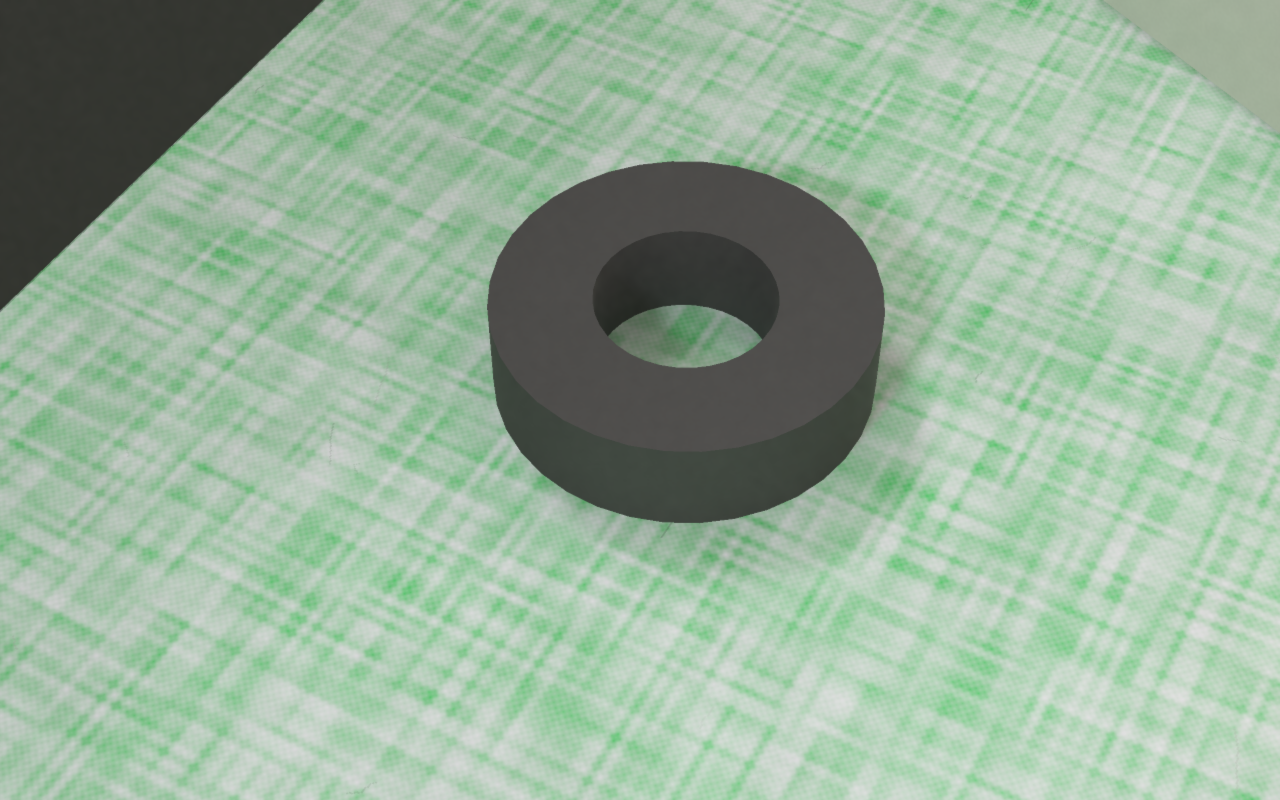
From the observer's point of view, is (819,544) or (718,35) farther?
(718,35)

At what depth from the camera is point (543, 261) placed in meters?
0.358

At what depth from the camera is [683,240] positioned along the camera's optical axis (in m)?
0.365

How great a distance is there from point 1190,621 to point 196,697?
15.9 centimetres

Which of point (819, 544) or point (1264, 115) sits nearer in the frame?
point (819, 544)

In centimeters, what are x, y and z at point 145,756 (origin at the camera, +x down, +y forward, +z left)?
(5.5, 31.6, 7.6)

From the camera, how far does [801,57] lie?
1.385ft

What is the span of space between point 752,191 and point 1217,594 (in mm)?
106

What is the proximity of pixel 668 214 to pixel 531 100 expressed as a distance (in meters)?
0.062

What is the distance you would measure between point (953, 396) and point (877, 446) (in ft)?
0.060

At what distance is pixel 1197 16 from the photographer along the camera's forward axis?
41.1 centimetres

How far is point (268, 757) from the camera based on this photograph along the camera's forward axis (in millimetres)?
316

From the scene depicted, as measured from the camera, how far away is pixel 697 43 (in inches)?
16.74

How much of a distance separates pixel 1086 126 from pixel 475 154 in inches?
4.75

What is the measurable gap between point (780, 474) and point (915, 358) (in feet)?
0.141

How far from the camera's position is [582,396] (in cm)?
33.8

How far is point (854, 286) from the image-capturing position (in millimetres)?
354

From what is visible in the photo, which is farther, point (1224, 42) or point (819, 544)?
point (1224, 42)

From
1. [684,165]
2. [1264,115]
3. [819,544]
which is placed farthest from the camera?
[1264,115]

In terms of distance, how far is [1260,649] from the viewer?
32.9 centimetres

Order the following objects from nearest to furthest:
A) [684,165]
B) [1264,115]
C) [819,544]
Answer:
[819,544], [684,165], [1264,115]

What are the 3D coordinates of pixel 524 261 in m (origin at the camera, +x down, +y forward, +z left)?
(-0.024, 0.358, 0.020)

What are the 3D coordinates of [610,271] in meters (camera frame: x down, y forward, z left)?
(-0.022, 0.361, 0.005)
